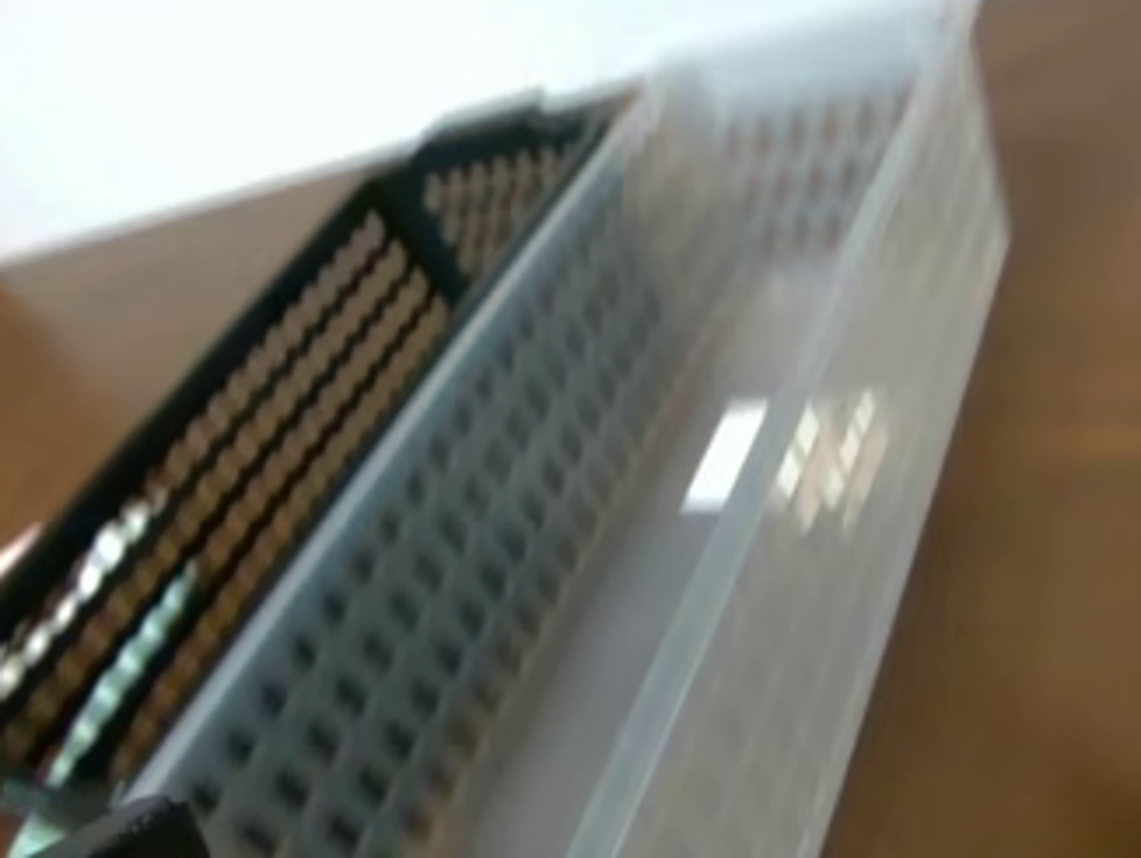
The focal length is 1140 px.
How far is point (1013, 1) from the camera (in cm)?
53.3
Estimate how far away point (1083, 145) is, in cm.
42.5
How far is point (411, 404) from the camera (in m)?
0.309
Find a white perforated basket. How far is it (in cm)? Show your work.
Location: (505, 754)
Edges: (363, 472), (879, 640)
Apparent span = sqrt((879 - 363)^2 + (640 - 472)^2) = 543 px
Real span ≈ 13.8 cm
Depth = focal length * real span / apparent span = 1140 * 13.8 / 543 = 29.0 cm
